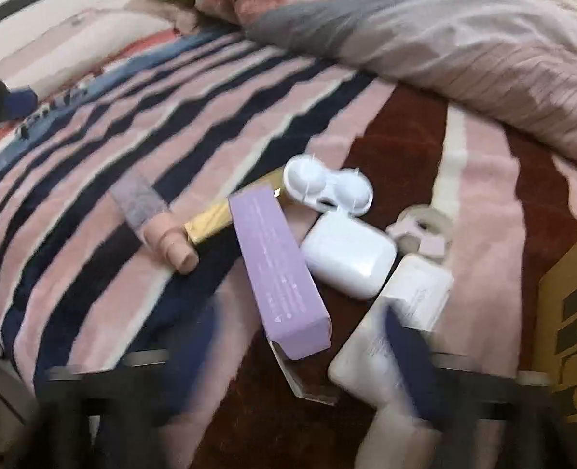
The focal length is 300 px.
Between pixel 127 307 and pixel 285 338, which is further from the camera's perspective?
pixel 127 307

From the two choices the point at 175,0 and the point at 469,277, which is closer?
the point at 469,277

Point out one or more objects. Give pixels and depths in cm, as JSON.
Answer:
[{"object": "purple box", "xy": [281, 273], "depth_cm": 12.3}]

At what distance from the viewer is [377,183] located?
21.3 centimetres

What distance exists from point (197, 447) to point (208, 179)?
185 millimetres

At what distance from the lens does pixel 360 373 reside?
124 mm

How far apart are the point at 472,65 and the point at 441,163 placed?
17.6cm

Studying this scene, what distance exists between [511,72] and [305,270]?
346 mm

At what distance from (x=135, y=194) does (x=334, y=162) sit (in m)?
0.15

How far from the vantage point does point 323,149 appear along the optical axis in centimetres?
23.5

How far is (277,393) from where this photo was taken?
0.429 ft

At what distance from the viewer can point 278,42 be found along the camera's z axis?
0.45m

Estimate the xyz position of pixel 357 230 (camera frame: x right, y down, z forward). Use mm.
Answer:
(41, -2, 173)

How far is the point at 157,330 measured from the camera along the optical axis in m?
0.15

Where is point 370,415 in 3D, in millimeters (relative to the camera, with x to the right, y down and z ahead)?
(39, 88, 122)

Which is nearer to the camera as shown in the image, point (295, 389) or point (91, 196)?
point (295, 389)

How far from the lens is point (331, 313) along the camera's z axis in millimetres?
156

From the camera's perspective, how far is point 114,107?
1.042ft
